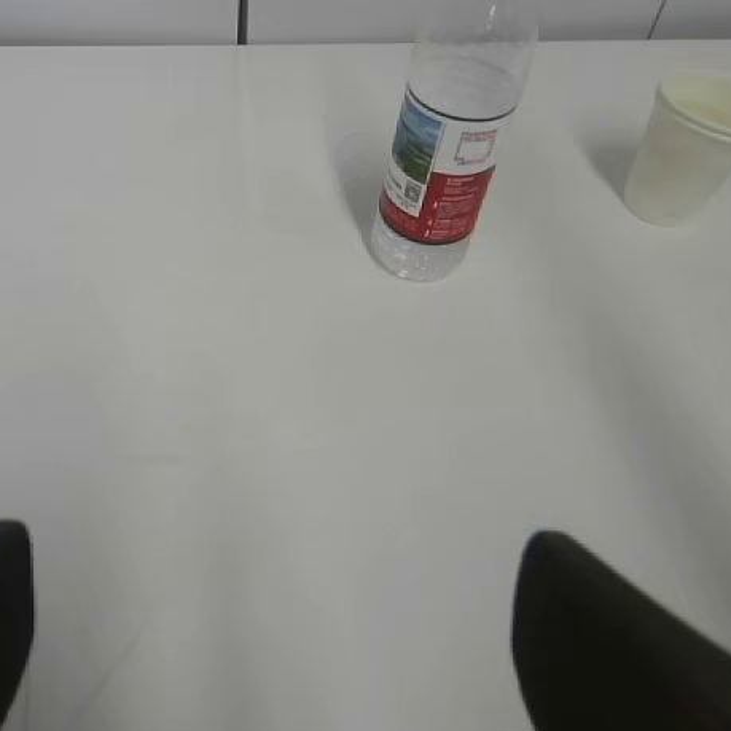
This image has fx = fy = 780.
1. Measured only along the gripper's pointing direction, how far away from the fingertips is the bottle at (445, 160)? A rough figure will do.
about 31 cm
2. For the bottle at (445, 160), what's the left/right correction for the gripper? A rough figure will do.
right 9 cm
